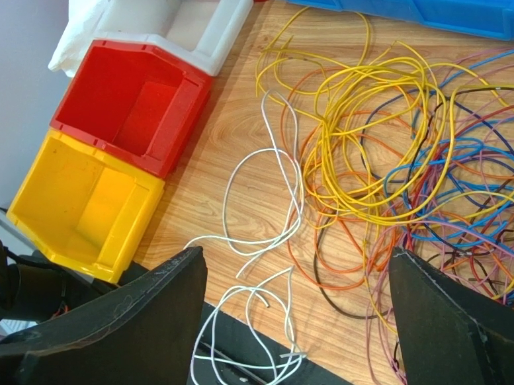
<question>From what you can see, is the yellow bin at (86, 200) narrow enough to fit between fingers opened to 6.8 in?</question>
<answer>yes</answer>
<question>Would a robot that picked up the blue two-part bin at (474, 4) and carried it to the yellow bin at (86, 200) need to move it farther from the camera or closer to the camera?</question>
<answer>farther</answer>
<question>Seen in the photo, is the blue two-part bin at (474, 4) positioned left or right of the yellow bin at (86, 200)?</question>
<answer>right</answer>
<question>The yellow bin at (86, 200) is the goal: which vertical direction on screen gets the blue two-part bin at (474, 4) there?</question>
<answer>down</answer>
